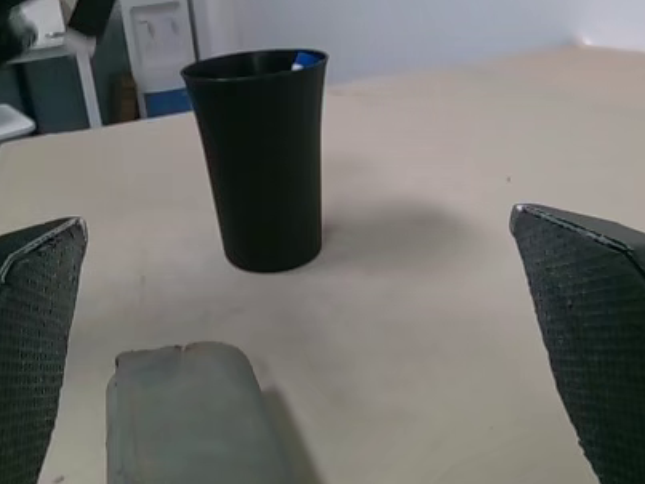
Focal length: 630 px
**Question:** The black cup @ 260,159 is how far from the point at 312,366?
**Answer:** Best guess: 11.3 cm.

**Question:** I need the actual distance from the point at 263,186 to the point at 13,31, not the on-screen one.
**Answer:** approx 15.0 cm

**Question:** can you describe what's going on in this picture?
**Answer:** a dark, tapered container stands on a pale tabletop, with a grey object with rounded corners nearer the camera. textured black gripper fingers come in from the left and right edges. there's a pale wall behind the table and some blurry stuff in the upper left.

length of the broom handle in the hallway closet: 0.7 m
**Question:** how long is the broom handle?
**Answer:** the broom handle is 0.7 m long.

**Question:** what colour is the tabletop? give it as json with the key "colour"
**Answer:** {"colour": "beige"}

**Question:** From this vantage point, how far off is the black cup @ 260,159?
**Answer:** 33.7 cm or so.

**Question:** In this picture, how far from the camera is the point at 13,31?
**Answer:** The depth is 24.7 cm.

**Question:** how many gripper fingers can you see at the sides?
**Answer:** two

